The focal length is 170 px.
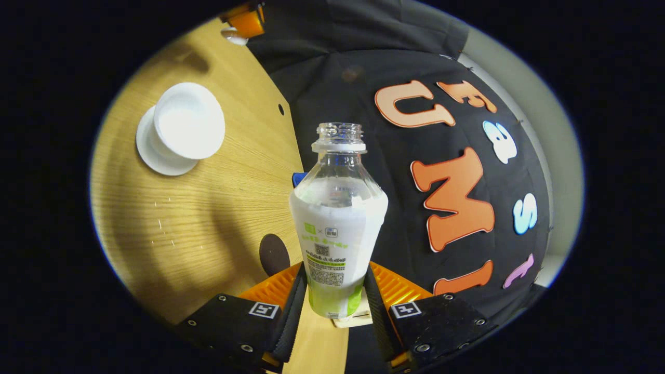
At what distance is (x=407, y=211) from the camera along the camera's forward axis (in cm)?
49.0

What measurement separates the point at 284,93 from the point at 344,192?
2.332 feet

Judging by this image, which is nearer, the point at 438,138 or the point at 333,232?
the point at 333,232

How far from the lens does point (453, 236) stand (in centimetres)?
43.6

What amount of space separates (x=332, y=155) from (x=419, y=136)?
53.5 centimetres

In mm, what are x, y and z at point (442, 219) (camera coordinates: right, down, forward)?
(357, 105, 454)

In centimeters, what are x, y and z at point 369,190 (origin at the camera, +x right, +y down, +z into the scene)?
(1.9, 0.0, 8.8)

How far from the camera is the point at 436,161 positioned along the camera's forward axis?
0.476m

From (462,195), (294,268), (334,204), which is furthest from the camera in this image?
(462,195)

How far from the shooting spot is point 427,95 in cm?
47.8

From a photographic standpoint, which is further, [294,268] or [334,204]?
[294,268]

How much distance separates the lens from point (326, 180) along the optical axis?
0.292ft

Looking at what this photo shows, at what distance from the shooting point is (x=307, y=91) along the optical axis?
55.5 cm

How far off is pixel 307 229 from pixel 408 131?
560mm

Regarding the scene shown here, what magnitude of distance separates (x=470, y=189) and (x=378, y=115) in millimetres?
451

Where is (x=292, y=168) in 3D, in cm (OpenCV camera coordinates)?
(-12.7, -7.9, 49.6)

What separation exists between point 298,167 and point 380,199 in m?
0.506

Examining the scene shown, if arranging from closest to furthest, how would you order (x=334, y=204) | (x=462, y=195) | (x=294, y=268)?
(x=334, y=204)
(x=294, y=268)
(x=462, y=195)

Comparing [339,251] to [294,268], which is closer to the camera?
[339,251]

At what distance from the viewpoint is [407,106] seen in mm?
501

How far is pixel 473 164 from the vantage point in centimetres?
44.1

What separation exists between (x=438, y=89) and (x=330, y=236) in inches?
31.23

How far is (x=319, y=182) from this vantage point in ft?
0.292
